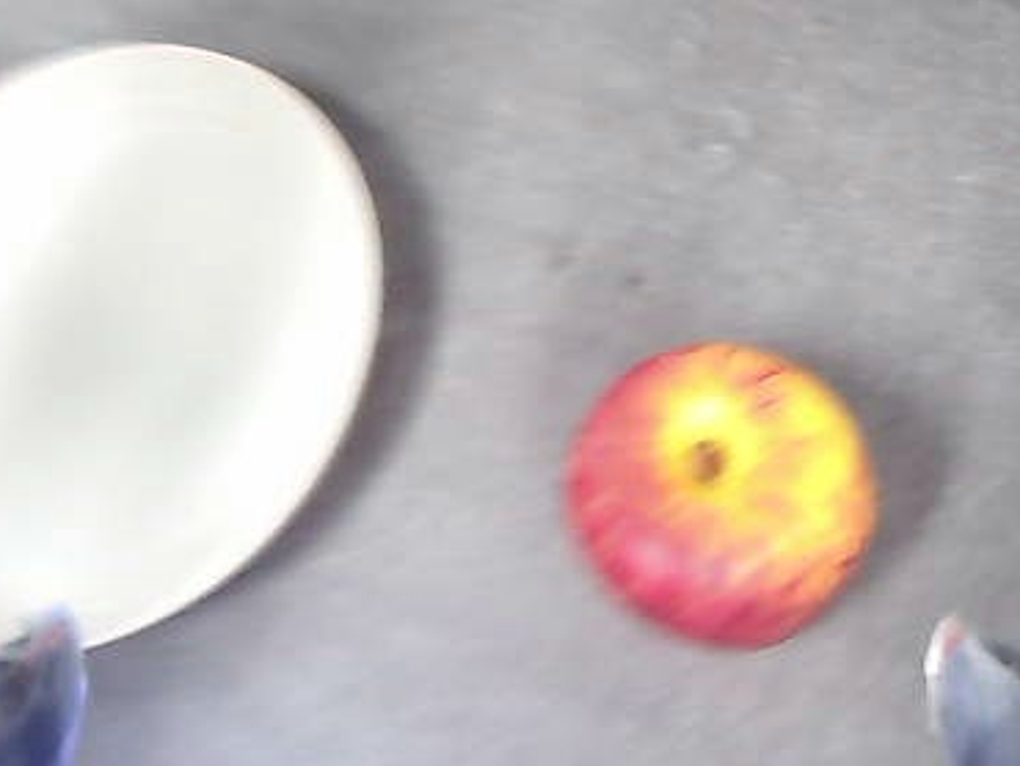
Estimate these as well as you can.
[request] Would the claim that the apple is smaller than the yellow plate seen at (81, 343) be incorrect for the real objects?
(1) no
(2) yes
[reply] 1
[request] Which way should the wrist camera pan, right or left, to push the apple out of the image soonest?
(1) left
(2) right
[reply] 1
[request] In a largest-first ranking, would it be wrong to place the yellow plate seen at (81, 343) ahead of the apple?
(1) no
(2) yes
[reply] 1
